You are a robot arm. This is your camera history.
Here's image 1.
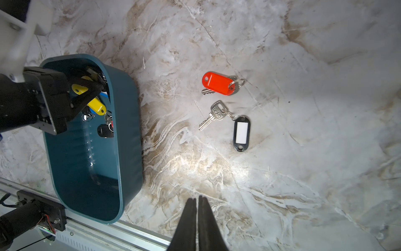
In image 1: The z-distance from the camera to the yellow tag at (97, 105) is 26.7 centimetres.
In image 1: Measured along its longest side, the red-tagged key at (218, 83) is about 4.8 centimetres.
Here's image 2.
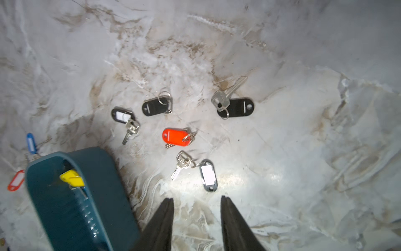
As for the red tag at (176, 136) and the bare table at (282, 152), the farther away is the red tag.
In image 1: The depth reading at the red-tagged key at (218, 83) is 20.0 centimetres.
